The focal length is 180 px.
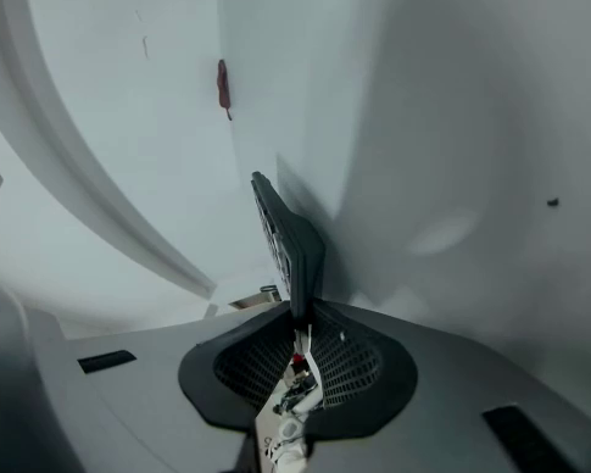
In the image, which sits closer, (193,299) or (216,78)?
(216,78)

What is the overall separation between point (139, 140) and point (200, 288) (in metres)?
1.540

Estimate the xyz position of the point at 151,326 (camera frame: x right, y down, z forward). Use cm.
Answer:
(-151.5, 100.0, 161.5)

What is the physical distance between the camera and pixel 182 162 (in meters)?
0.643

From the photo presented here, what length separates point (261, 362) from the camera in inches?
3.20

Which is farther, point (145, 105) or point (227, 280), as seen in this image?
point (227, 280)

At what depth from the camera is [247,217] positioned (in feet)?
3.902

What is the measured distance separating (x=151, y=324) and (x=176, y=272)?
99.2 centimetres

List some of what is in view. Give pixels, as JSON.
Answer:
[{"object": "calculator", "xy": [286, 244]}]

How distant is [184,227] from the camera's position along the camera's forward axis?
974 millimetres

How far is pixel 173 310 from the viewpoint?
1663 millimetres

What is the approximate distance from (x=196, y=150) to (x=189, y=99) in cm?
21.2

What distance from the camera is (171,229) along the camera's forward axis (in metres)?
0.936

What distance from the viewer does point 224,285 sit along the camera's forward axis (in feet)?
6.360

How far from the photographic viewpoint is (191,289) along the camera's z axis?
4.861ft

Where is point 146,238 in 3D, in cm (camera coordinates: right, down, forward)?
(-84.4, 3.3, 88.9)

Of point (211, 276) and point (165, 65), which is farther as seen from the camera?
point (211, 276)

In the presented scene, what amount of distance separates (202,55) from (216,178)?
0.525m
